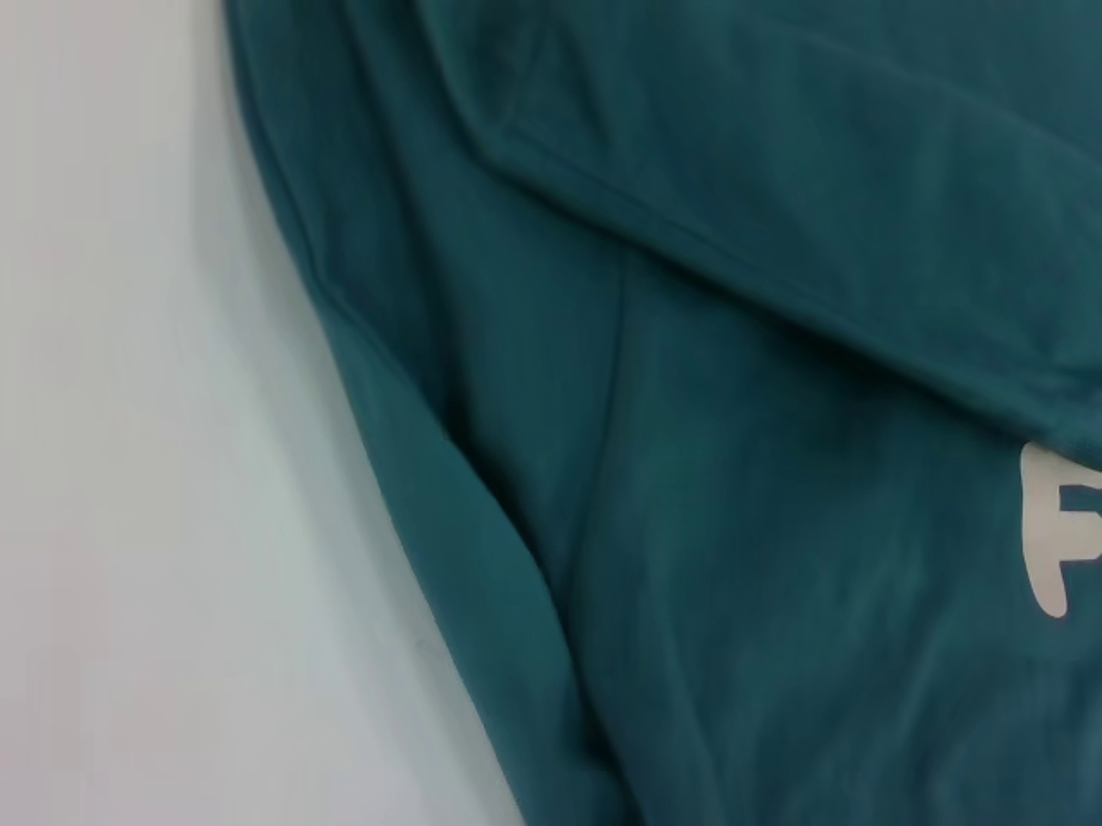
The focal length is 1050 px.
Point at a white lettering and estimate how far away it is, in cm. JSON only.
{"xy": [1059, 551], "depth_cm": 27.7}
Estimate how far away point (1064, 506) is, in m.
0.283
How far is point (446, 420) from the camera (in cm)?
20.8
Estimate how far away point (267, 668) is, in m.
0.182
